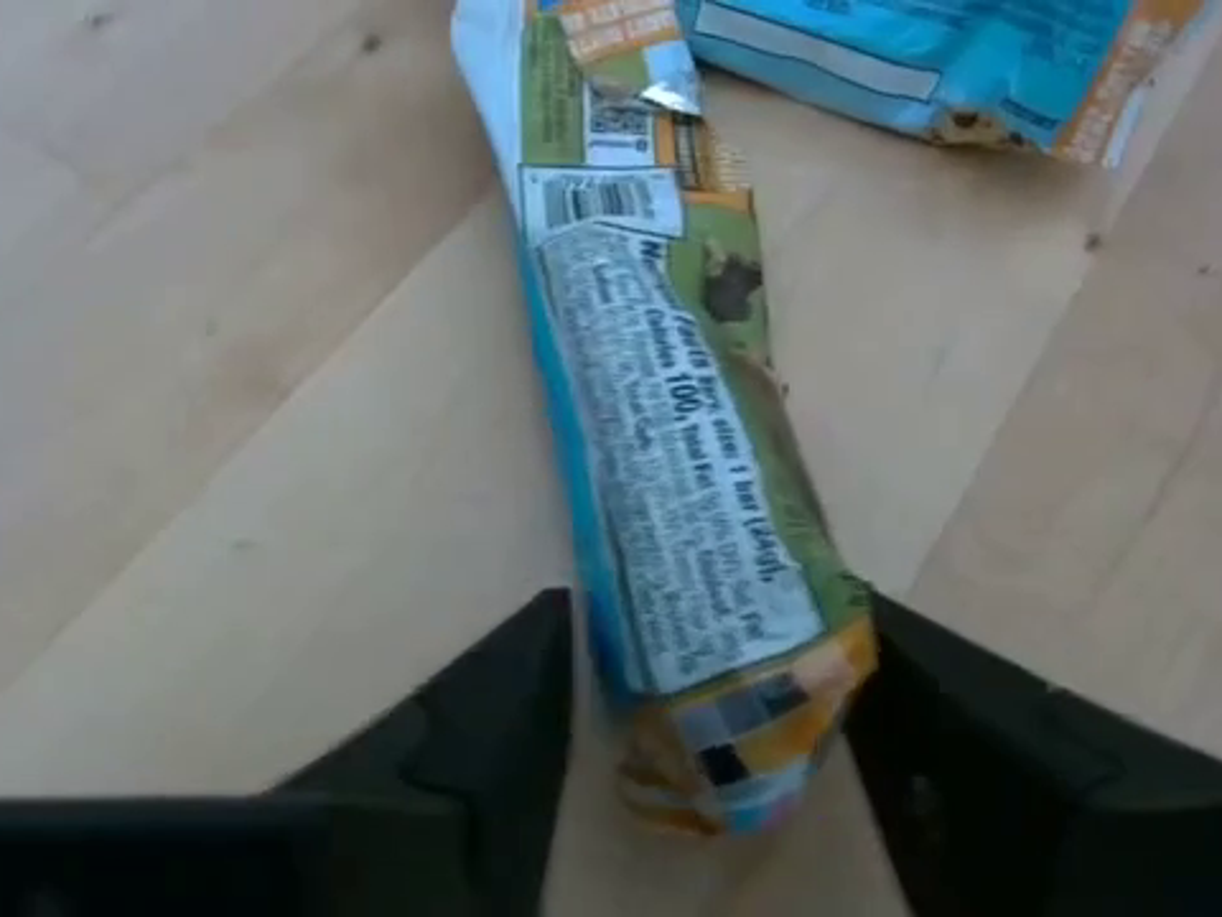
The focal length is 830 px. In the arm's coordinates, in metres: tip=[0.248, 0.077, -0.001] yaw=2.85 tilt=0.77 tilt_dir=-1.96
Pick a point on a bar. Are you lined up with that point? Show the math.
Bar: pixel (663, 406)
Going straight down, the gripper lands at: (696, 611)
Gap right in the image: about -0.007 m
Gap up in the image: about 0.020 m
Image right, in the arm's axes = (cos(yaw), sin(yaw)) = (cos(2.85), sin(2.85)) = (-0.958, 0.287)
Image up, in the arm's axes = (-sin(yaw), cos(yaw)) = (-0.287, -0.958)
Move = gap right * image right + gap up * image up = -0.007 * (-0.958, 0.287) + 0.020 * (-0.287, -0.958) = (0.001, -0.021) m
New position = tip + move = (0.248, 0.077) + (0.001, -0.021) = (0.249, 0.056) m
Length of the move = sqrt(0.001^2 + (-0.021)^2) = 0.021 m
Lined up (within 0.02 m)? 0.021 >= 0.02, so no
